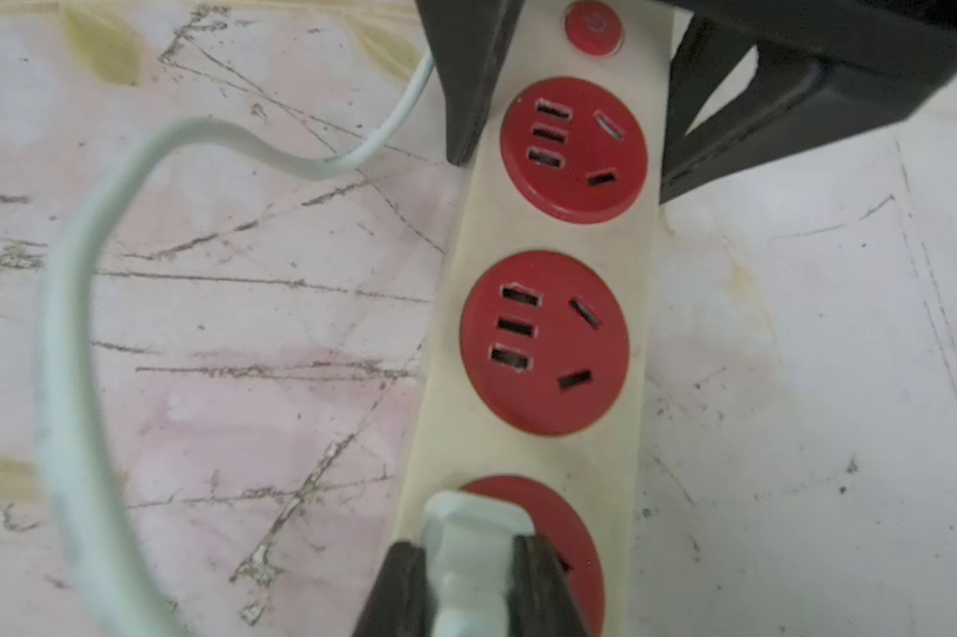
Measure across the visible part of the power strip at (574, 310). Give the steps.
Physical size ≈ 4.7 cm
Opposite edges: (439, 286), (648, 324)
Apparent size = √((648 - 439)² + (324 - 286)²) = 212 px
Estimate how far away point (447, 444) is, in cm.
11.5
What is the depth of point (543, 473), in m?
0.114
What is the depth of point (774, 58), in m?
0.113
